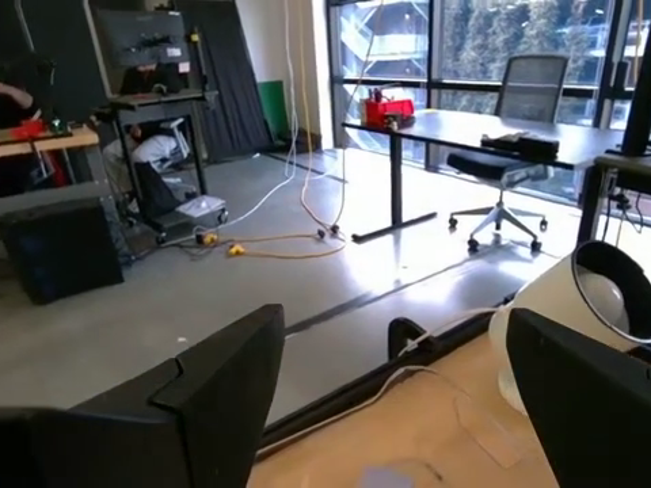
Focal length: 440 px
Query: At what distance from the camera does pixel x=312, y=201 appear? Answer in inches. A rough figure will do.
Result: 149 inches.
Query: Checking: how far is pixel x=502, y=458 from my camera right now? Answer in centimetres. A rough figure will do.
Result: 43 centimetres.
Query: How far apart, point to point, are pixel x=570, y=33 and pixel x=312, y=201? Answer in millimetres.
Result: 2295 millimetres.
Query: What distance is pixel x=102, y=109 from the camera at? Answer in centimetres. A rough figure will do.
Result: 309 centimetres.
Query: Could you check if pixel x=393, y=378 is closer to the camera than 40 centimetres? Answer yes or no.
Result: No.
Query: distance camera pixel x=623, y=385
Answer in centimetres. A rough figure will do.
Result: 6 centimetres.
